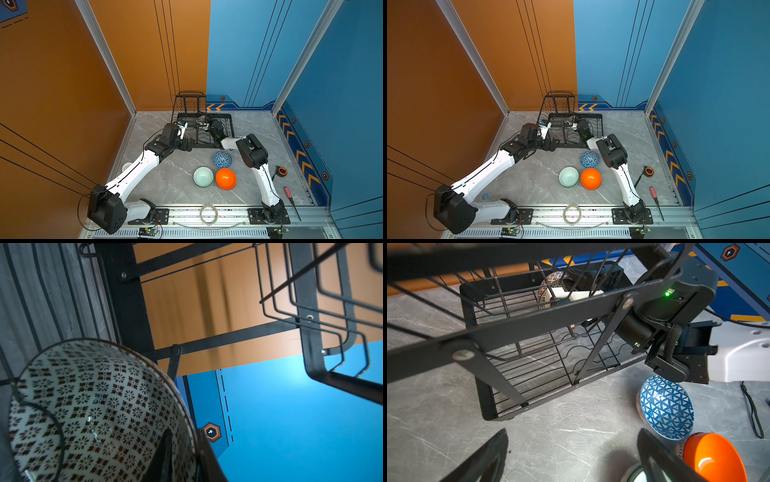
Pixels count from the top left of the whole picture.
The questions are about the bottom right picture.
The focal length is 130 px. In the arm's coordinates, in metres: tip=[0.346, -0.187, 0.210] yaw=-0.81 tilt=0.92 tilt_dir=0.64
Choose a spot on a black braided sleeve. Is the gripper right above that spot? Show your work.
Black braided sleeve: at (671, 340)
Spot straight below the gripper: (557, 431)
Offset right in the image ≈ 0.140 m
Offset up in the image ≈ 0.105 m
Image right, in the arm's axes = (cos(yaw), sin(yaw)) = (cos(-0.81), sin(-0.81)) = (0.689, -0.724)
Image up, in the arm's axes = (-sin(yaw), cos(yaw)) = (0.724, 0.689)
Move = offset right × image right + offset up × image up = 0.140 × (0.689, -0.724) + 0.105 × (0.724, 0.689) = (0.172, -0.029) m
Target = tip + move = (0.346, -0.187) + (0.172, -0.029) = (0.518, -0.216) m
Distance to move = √(0.172² + (-0.029)²) = 0.174 m
Lined up (within 0.02 m)? 0.174 ≥ 0.02, so no
